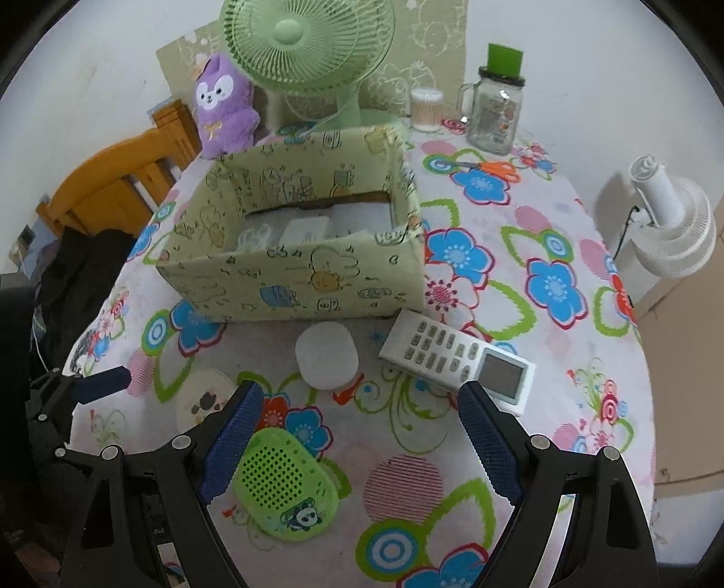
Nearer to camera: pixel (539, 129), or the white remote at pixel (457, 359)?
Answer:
The white remote at pixel (457, 359)
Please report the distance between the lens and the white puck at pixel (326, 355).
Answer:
214 mm
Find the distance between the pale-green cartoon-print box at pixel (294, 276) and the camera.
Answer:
181 mm
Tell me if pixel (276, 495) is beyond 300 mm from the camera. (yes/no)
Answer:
No
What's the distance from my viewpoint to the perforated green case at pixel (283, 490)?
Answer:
173 mm
